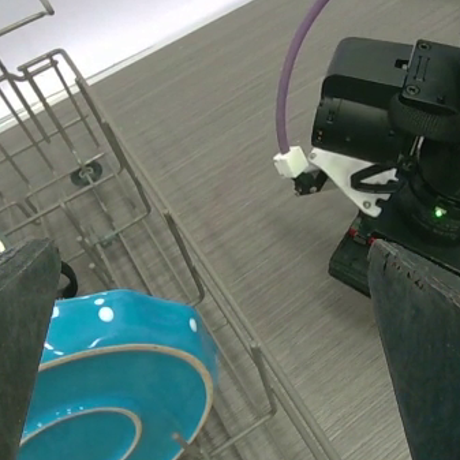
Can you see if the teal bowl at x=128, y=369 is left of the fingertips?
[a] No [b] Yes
[b] Yes
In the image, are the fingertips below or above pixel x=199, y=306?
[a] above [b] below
[a] above
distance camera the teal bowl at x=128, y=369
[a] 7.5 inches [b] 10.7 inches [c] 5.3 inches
[b] 10.7 inches
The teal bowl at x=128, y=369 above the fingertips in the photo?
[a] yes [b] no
[b] no
